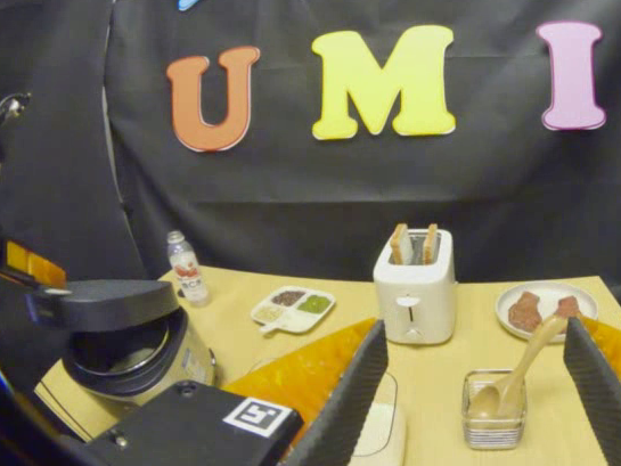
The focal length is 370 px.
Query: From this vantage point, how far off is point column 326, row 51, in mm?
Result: 849 mm.
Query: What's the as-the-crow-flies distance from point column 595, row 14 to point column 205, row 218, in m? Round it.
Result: 1.27 m.
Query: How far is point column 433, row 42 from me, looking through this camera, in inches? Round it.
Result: 30 in.
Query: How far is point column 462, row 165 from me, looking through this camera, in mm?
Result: 816 mm.
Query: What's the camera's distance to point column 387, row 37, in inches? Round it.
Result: 31 in.
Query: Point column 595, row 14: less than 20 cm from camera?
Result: No.
